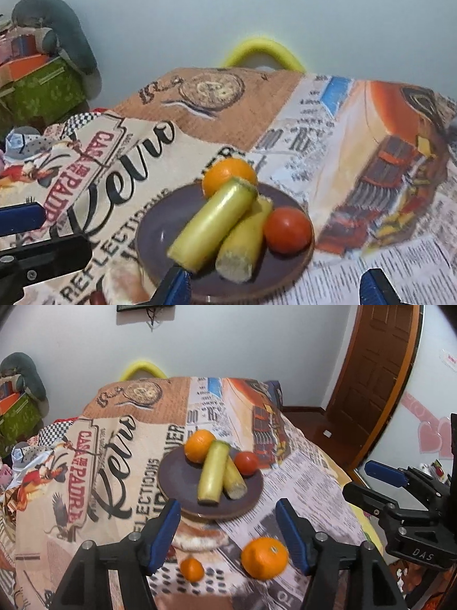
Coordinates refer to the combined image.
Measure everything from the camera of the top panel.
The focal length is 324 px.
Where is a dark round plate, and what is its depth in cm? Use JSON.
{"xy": [158, 239], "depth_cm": 34.3}
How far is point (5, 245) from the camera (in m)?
0.34
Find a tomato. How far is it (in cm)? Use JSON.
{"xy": [288, 230], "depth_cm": 32.0}
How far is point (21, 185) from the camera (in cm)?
39.4
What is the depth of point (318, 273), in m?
0.32
